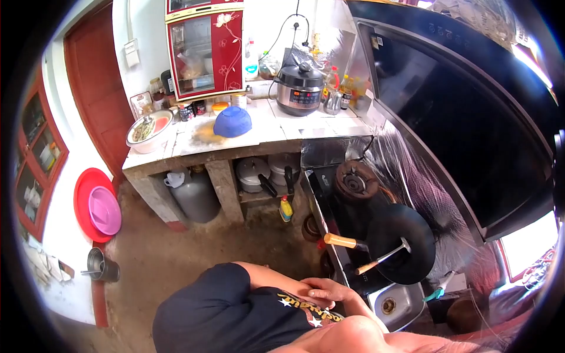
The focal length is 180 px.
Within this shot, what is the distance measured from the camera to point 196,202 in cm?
122.3

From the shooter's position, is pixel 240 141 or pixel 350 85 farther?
pixel 350 85

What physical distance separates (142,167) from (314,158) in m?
1.00

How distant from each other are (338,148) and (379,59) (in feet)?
2.22

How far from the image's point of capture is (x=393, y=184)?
0.98 m

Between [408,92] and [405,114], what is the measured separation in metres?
0.17

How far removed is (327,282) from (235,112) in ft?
2.75

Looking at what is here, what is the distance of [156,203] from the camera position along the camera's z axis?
967mm

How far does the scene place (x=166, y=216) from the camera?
1140 millimetres

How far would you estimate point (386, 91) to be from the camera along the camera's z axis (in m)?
1.03

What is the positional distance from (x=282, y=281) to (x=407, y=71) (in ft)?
4.51

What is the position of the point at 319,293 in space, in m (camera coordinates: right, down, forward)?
(0.069, 0.294, 0.383)

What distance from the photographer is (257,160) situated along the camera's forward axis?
4.169ft

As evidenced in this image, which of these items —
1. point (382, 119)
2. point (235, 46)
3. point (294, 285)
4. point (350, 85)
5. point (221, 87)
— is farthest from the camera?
point (350, 85)

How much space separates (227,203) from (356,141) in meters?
0.98

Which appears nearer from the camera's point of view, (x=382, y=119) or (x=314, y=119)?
(x=382, y=119)

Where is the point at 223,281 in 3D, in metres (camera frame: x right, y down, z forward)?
(-0.118, 0.181, 0.259)

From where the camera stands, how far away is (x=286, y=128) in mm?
996

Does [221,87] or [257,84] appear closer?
[221,87]

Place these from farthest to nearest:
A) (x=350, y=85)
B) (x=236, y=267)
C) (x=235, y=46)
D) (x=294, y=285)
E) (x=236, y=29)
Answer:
(x=350, y=85) > (x=235, y=46) > (x=236, y=29) > (x=294, y=285) > (x=236, y=267)

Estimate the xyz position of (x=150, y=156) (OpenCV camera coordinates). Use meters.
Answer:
(-0.753, -0.108, 0.739)

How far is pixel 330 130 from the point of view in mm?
1152

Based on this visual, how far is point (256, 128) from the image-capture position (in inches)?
36.76
